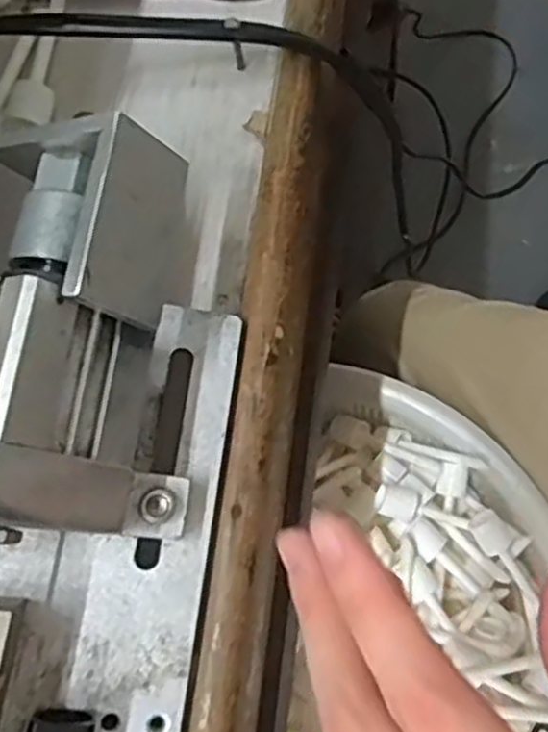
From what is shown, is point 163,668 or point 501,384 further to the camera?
point 501,384

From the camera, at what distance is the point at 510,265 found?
105.3 centimetres

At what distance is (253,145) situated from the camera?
0.33 m

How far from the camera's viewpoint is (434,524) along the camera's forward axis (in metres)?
0.45

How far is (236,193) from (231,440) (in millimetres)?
107

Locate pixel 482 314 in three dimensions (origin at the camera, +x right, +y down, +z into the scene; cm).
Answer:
(13.8, -3.4, 48.7)

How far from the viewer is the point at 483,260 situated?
1.06 metres

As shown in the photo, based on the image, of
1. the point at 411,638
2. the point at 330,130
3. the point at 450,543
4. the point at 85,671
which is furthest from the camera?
the point at 450,543

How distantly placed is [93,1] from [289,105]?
12.1 cm

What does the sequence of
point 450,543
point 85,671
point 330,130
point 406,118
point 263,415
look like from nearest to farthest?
point 85,671, point 263,415, point 330,130, point 450,543, point 406,118

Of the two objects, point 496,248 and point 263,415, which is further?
point 496,248

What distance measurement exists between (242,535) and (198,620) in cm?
3.1

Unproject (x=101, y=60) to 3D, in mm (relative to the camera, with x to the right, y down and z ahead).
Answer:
(-78, -140, 347)

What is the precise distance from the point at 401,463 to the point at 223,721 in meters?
0.23

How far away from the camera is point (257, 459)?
11.54 inches

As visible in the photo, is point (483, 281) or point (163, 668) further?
point (483, 281)

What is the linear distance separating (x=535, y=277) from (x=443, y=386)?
0.64 meters

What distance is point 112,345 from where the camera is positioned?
0.25 m

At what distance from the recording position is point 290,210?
315 mm

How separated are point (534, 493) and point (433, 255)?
631mm

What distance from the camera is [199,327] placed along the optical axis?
29.5 centimetres

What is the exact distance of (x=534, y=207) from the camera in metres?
1.01

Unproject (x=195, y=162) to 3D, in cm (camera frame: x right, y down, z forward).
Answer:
(-3.4, -9.1, 33.8)
